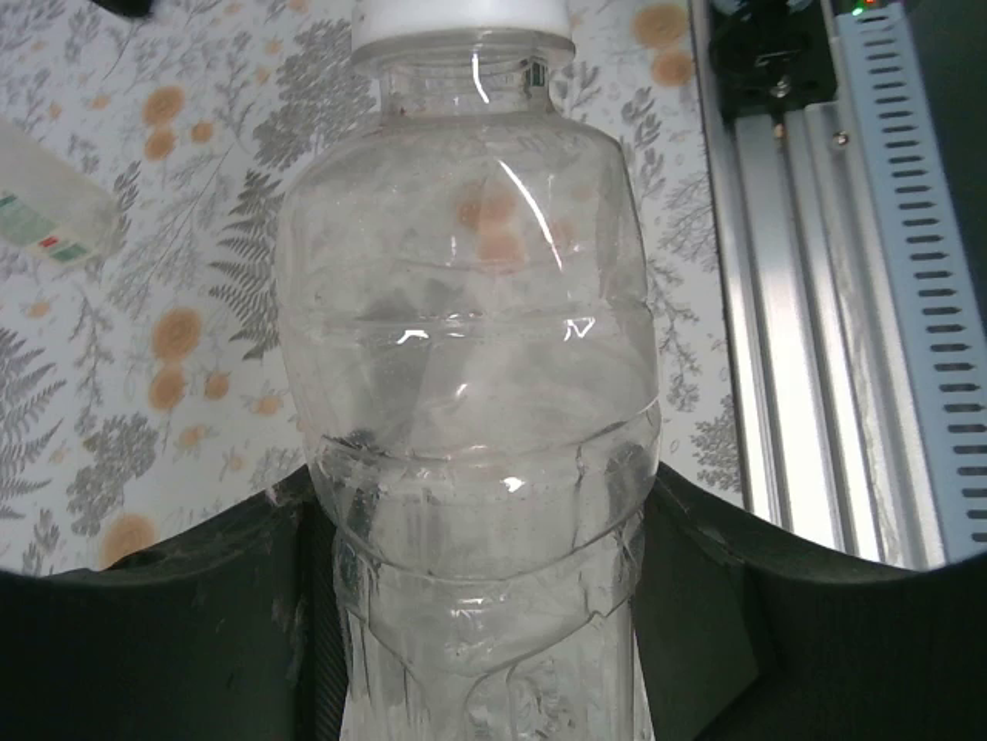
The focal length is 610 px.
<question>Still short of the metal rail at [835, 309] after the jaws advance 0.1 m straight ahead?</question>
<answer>yes</answer>
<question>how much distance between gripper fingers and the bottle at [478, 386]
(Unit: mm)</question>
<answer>76</answer>
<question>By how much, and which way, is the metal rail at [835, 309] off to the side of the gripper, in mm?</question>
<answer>right: 196</answer>
